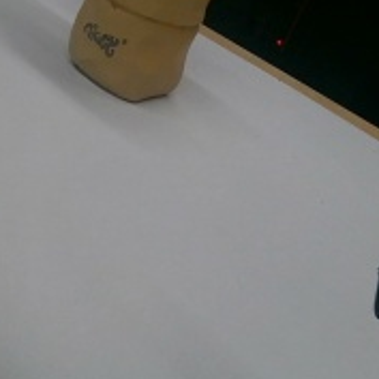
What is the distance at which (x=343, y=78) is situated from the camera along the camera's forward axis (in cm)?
179.1

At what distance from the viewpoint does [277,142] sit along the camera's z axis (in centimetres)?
35.7

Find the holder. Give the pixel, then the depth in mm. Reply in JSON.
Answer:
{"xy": [135, 28], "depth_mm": 295}

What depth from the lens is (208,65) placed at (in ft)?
1.448

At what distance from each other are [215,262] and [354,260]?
0.089 metres

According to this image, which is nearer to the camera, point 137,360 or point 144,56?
point 137,360

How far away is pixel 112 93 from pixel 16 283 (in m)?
0.187

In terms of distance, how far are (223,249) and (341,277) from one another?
0.215 feet

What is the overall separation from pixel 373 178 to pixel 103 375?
0.909 feet

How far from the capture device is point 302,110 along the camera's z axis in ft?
1.419

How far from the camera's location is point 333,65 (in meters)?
1.829

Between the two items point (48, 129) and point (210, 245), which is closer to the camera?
point (210, 245)

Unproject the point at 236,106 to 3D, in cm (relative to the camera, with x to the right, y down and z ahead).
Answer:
(3.7, -6.7, 38.5)

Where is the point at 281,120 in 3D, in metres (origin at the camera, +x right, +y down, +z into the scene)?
(0.073, -0.056, 0.394)

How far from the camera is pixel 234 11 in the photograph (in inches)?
70.23

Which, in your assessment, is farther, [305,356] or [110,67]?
[110,67]

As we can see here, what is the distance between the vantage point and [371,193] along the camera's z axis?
0.341 metres

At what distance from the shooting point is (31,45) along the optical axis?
34.1 centimetres
